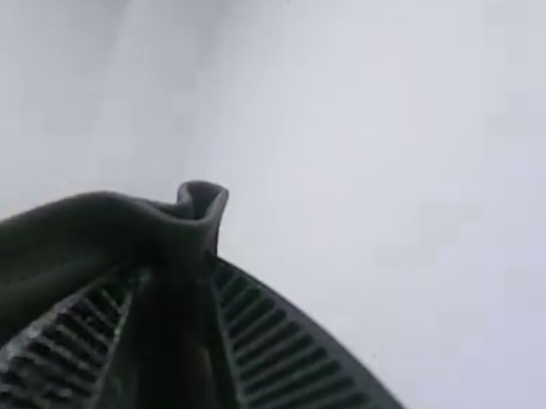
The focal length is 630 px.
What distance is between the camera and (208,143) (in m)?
1.524

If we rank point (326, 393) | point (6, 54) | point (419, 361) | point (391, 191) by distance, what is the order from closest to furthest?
point (326, 393)
point (419, 361)
point (391, 191)
point (6, 54)

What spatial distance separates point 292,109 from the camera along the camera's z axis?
45.65 inches

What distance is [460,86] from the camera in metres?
0.779

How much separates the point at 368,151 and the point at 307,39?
355mm

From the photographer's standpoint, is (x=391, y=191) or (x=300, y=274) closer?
(x=391, y=191)

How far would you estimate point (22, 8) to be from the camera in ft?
5.276

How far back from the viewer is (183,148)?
165.2 cm

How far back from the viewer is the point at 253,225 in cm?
118.7

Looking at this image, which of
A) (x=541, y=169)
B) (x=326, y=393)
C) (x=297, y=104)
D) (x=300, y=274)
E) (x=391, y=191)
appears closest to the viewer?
(x=326, y=393)

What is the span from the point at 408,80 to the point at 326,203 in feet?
0.742

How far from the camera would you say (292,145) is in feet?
3.692

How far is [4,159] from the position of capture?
1.600 m

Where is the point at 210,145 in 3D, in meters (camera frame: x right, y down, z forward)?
(-0.149, -0.141, 1.498)

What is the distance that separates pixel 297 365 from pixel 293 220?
964mm

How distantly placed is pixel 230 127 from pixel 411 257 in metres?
0.720

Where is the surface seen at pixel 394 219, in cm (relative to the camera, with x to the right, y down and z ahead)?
(15.5, 1.8, 83.2)

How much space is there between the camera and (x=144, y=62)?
1653 millimetres

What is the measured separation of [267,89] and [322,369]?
1.217m

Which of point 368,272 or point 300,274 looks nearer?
point 368,272

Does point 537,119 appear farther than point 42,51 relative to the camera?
No

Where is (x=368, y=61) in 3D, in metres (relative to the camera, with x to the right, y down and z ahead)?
(0.147, -0.220, 0.972)

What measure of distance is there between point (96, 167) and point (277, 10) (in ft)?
2.070
